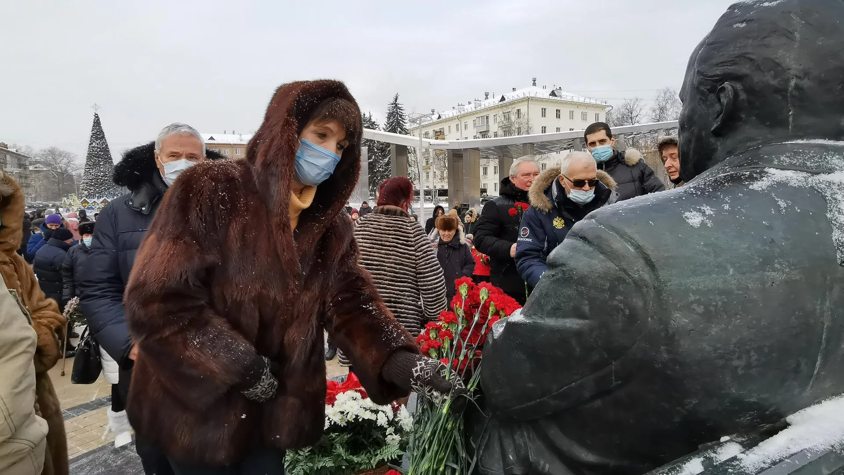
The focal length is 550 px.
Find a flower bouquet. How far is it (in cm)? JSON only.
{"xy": [460, 363], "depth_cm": 137.4}
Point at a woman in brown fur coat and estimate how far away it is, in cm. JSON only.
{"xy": [260, 297], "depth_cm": 136.0}
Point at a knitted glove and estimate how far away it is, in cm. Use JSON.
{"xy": [421, 376], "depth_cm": 134.6}
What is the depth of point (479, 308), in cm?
140.3
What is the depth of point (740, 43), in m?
0.93
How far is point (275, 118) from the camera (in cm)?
141.2
